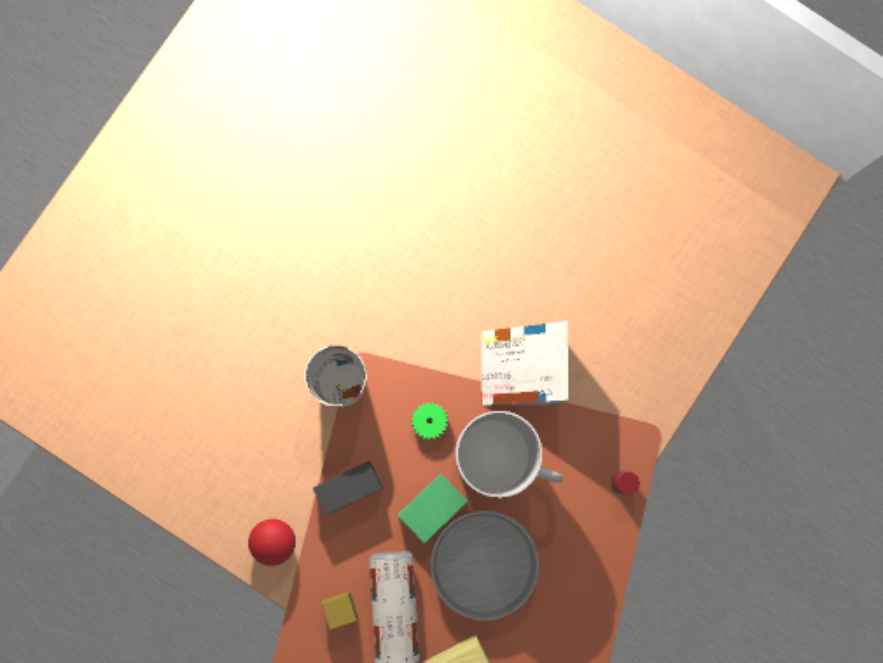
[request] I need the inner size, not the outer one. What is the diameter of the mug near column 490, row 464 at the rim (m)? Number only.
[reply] 0.09
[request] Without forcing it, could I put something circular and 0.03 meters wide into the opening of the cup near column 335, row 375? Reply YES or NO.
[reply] YES.
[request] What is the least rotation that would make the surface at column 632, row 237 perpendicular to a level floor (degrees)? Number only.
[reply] 90
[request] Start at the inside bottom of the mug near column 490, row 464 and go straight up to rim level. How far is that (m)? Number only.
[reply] 0.11
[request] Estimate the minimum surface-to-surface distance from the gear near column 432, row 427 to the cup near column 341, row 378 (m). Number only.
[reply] 0.07
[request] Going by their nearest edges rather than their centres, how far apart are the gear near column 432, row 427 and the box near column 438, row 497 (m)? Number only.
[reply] 0.04
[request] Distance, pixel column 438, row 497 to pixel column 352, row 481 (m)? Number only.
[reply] 0.11
